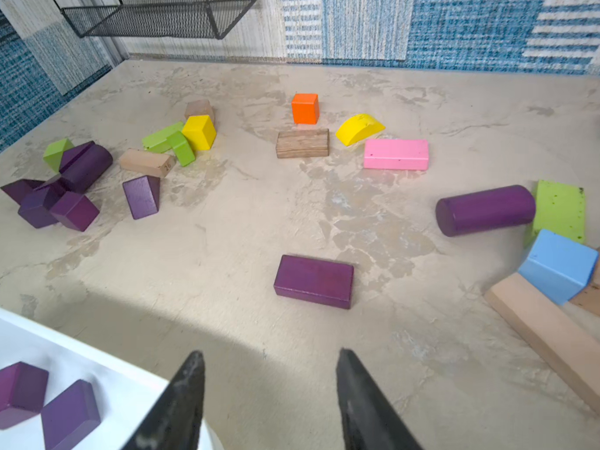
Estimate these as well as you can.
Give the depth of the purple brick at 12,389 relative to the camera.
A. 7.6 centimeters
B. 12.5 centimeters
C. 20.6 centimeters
C. 20.6 centimeters
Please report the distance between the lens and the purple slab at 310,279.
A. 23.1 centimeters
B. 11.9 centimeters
A. 23.1 centimeters
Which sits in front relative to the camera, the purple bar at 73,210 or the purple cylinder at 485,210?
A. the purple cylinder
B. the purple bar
A. the purple cylinder
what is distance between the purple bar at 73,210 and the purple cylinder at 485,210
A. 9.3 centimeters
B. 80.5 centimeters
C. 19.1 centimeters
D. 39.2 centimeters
D. 39.2 centimeters
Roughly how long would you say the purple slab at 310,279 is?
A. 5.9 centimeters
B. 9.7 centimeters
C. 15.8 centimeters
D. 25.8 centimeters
A. 5.9 centimeters
